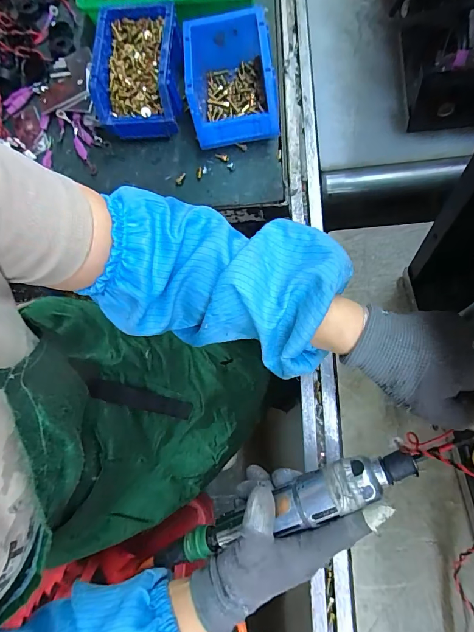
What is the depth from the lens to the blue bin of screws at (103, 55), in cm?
49.4
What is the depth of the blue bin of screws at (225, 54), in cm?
47.5
